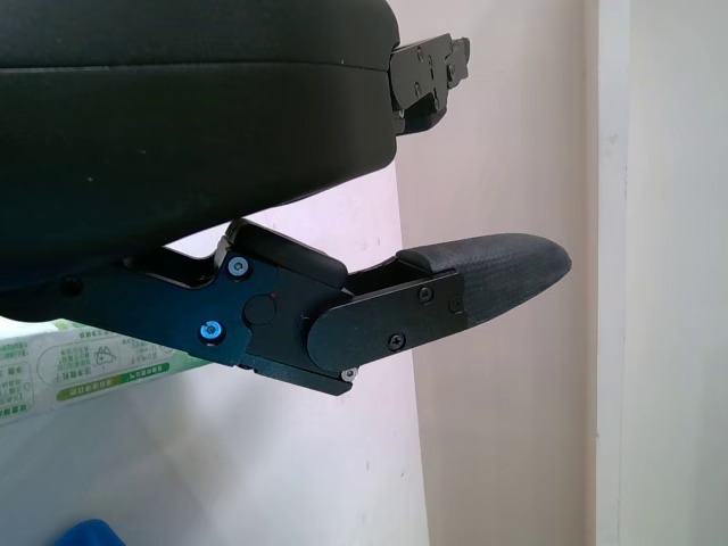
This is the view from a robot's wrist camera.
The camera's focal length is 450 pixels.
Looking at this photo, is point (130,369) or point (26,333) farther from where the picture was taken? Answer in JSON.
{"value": "point (130,369)"}
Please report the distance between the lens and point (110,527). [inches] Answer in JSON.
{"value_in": 7.5}
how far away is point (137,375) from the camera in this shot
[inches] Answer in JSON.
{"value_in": 7.0}
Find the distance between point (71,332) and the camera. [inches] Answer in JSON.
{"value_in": 6.0}
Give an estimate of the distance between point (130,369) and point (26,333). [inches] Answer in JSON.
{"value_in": 1.6}
